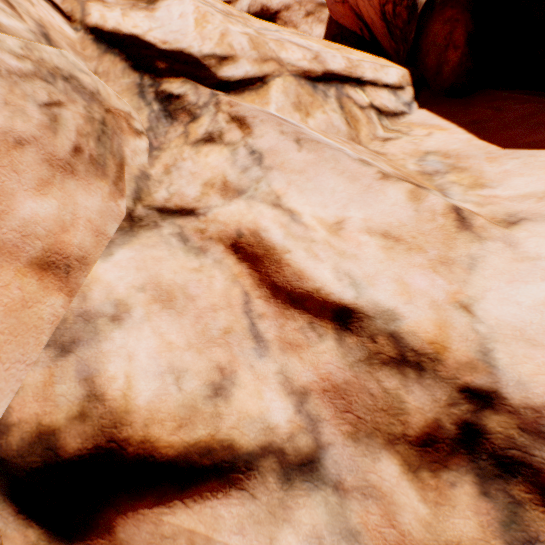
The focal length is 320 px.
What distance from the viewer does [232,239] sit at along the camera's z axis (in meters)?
3.66

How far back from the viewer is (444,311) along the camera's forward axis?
2735mm

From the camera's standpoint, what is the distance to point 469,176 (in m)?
3.96

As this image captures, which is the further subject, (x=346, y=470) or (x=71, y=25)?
(x=71, y=25)

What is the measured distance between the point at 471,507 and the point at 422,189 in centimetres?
276

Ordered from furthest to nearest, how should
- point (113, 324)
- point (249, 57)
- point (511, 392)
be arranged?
point (249, 57) > point (113, 324) > point (511, 392)

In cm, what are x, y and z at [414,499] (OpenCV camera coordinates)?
(87, 140, 211)

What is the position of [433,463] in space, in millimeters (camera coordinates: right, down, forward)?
(1033, 1226, 2194)

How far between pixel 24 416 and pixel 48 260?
1.37 meters

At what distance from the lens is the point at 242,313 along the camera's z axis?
3.09 meters

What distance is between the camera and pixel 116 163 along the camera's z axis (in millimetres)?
4161

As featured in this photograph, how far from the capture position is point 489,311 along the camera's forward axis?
2.67m

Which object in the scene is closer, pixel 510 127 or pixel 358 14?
pixel 510 127

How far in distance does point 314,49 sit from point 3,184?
6.31m

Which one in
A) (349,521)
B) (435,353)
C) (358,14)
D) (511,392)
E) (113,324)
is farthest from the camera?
(358,14)

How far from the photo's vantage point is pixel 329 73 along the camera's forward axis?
6142 mm

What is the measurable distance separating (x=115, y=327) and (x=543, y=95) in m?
6.99

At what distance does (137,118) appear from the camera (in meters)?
4.85

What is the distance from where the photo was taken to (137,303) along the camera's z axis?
312 cm

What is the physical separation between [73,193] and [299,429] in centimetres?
332

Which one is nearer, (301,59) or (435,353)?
(435,353)

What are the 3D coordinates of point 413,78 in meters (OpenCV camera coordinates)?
(2.95, -4.10, 6.66)

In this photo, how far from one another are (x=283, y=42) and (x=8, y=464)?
766 centimetres
